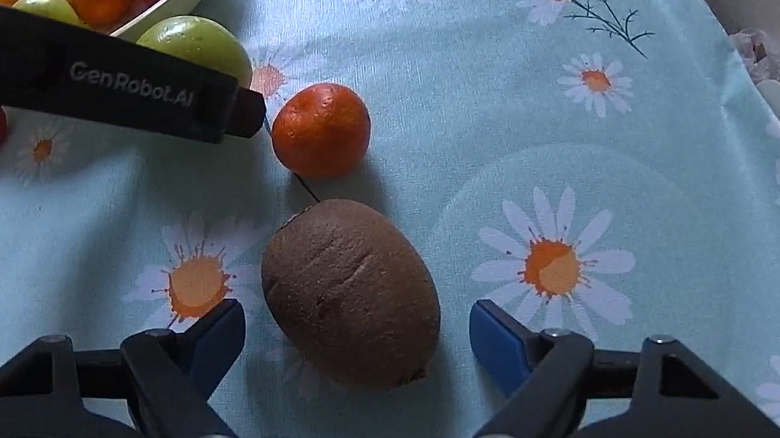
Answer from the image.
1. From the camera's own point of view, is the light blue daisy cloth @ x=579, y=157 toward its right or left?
right
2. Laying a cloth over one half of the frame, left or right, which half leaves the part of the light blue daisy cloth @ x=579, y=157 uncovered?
left
